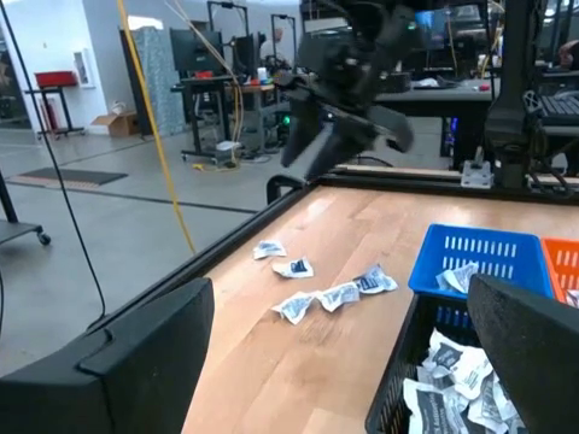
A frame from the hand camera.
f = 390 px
more distant of the spot at pixel [56, 107] / the spot at pixel [361, 389]: The spot at pixel [56, 107]
the spot at pixel [249, 185] vs the spot at pixel [85, 279] nearer: The spot at pixel [85, 279]
the spot at pixel [99, 263] camera depth: 207 centimetres
straight-line distance the spot at pixel [99, 263] to the spot at pixel [340, 280]: 192 centimetres
farther target (the spot at pixel [340, 280], the spot at pixel [120, 258]): The spot at pixel [120, 258]
